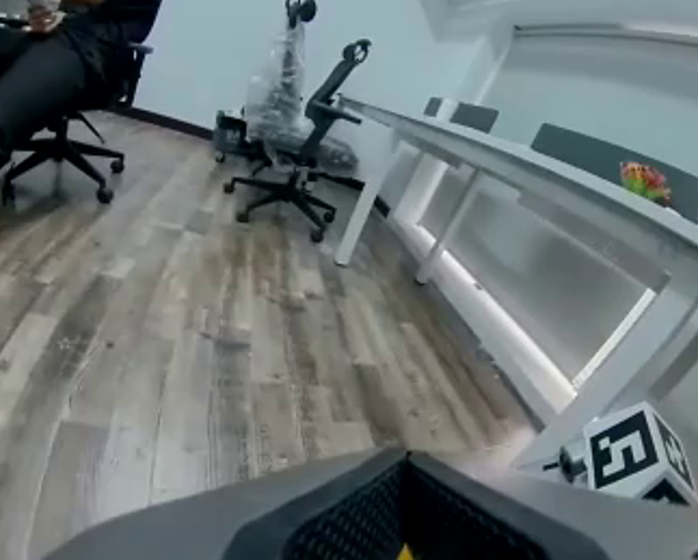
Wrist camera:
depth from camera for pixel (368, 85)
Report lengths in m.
2.589 m
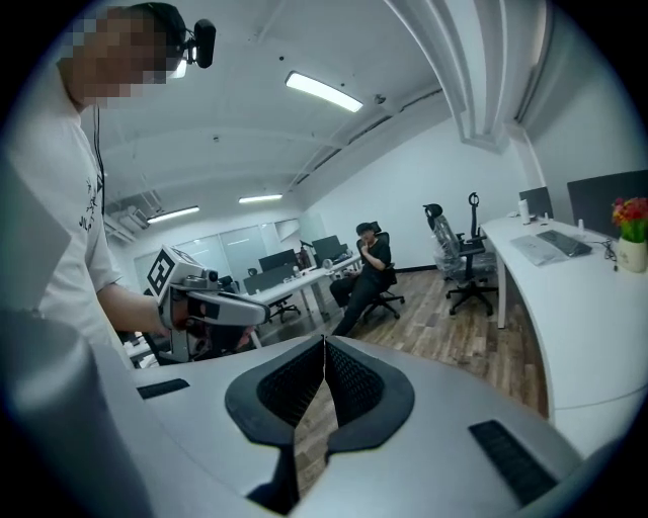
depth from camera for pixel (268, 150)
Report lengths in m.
2.770 m
